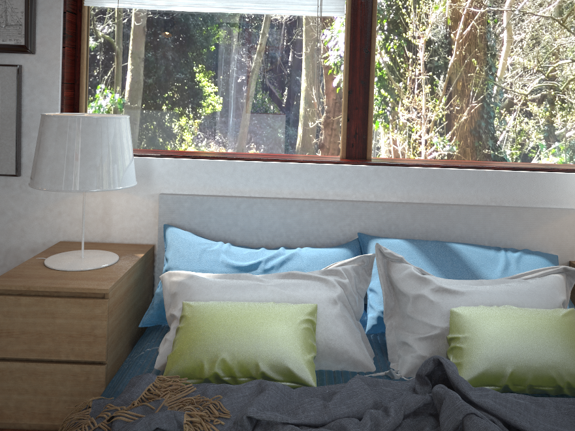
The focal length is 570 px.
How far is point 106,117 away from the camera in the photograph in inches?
84.3

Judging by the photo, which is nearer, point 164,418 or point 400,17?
point 164,418

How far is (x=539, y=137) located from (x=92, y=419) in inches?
86.2

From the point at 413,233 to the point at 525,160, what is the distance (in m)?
0.67

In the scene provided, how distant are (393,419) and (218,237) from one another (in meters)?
1.36

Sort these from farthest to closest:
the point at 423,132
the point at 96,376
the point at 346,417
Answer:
1. the point at 423,132
2. the point at 96,376
3. the point at 346,417

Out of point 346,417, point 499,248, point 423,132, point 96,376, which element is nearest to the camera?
point 346,417

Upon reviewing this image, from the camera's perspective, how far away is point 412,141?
2685mm

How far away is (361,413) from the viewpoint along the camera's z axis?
150cm

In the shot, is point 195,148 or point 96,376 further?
point 195,148

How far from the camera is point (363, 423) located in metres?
1.44

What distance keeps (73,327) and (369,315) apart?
1089mm

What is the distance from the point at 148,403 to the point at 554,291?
1435 mm

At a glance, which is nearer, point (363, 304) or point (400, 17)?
point (363, 304)

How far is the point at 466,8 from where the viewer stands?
2551 mm

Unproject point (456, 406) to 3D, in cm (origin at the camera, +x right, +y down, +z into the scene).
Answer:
(38, 42, 138)

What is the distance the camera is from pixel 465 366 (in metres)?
1.86

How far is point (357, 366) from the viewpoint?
199 cm

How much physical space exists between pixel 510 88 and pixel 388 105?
1.93 ft

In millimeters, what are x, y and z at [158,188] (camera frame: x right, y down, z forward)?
(-587, -124, 2623)

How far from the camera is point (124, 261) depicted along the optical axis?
7.83ft

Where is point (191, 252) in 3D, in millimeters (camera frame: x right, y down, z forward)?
(-389, 142, 2386)

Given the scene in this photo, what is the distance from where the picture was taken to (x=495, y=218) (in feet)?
8.42
